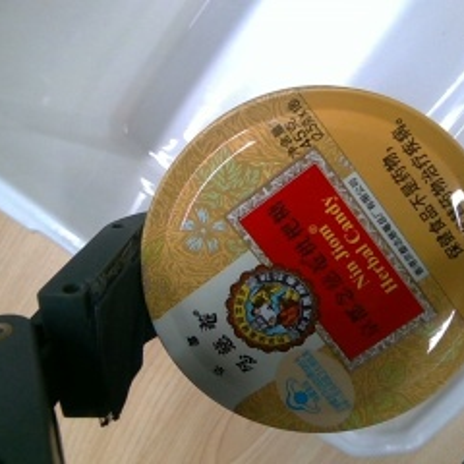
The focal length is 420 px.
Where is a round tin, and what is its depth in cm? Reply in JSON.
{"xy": [323, 236], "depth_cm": 6.9}
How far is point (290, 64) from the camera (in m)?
0.225
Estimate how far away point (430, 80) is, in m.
0.225
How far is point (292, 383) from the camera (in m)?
0.075
